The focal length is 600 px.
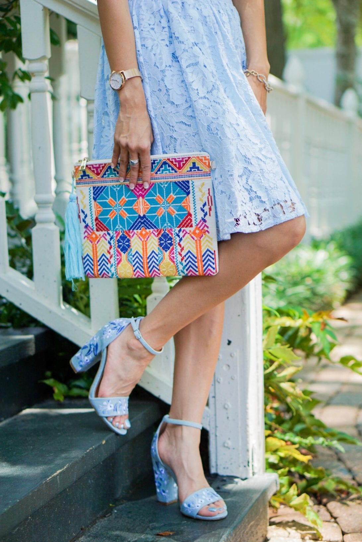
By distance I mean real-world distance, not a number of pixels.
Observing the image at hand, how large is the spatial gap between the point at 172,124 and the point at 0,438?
2.99 ft

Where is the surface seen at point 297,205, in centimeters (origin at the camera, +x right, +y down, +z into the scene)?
(29, -16, 147)

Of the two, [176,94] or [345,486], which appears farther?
[345,486]

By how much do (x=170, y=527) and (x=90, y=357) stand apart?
1.55ft

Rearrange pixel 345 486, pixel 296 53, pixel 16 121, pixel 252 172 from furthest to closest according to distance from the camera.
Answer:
pixel 296 53 → pixel 16 121 → pixel 345 486 → pixel 252 172

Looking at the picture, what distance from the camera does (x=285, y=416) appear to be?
254 cm

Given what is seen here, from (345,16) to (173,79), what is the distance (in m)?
9.25

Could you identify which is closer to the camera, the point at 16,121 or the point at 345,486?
the point at 345,486

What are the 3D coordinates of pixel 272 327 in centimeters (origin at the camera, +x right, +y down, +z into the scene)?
(32, 20, 208)

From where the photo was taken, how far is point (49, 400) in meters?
1.92

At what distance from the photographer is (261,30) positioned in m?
1.61

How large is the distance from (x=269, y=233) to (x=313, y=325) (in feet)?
2.73

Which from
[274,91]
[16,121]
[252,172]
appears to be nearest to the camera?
[252,172]

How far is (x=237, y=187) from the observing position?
1.40m

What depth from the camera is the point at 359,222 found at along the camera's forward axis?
805 centimetres

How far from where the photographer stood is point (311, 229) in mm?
5820

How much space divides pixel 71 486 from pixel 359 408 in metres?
1.78

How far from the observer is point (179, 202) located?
1423mm

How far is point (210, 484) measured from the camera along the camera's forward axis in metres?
1.76

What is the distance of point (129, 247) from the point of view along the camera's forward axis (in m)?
1.46

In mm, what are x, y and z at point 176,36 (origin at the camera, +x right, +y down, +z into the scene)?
(-10, -566, 1451)

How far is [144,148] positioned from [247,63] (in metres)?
0.41

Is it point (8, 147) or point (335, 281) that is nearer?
point (8, 147)
